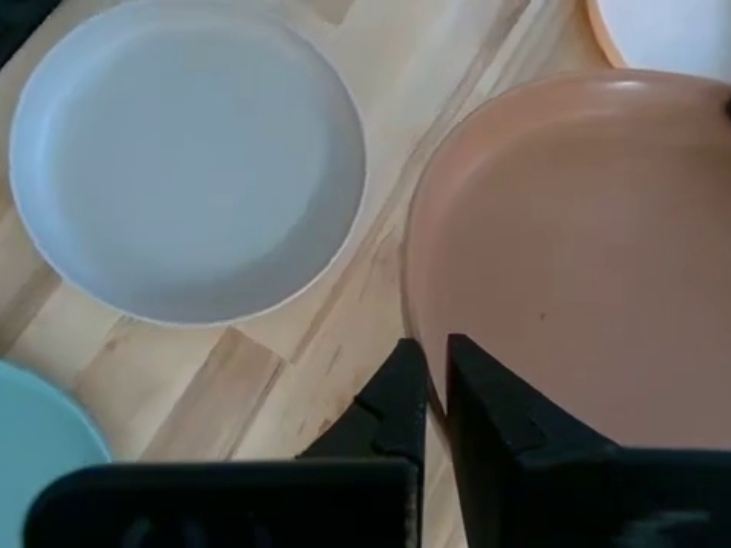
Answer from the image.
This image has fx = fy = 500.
The distance between the camera and the surface at (512,64) comes out to 13 inches.
The distance between the camera and the surface at (612,113) comes out to 7 inches.
The distance between the camera and the surface at (305,54) comes out to 12 inches.
